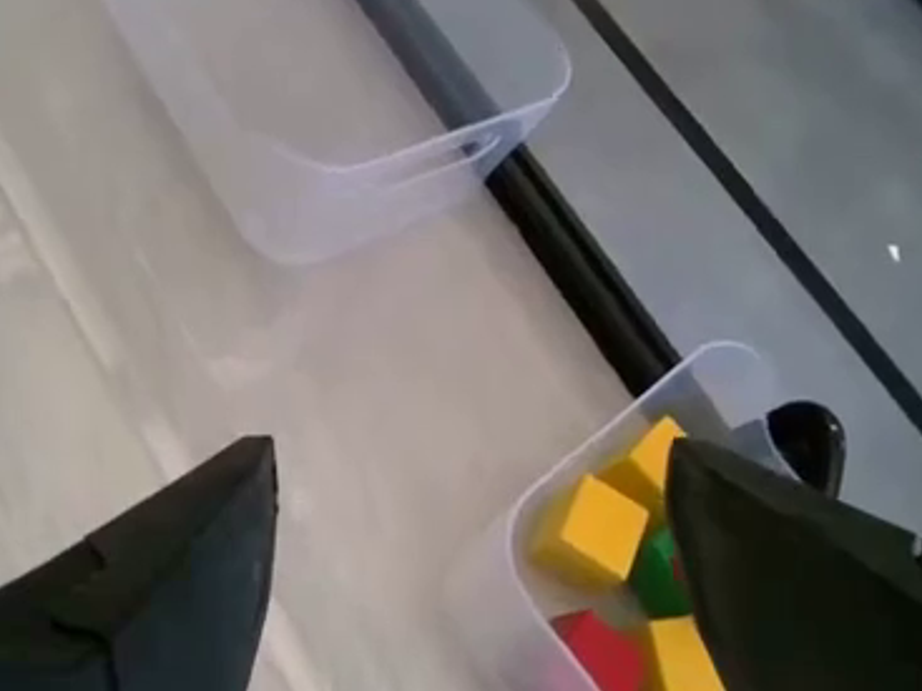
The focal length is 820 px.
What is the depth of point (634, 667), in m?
0.285
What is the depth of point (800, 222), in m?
1.715
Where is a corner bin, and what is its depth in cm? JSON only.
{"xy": [355, 64], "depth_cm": 41.0}
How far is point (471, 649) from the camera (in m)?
0.302
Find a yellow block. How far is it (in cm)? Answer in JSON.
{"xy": [589, 523], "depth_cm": 30.0}
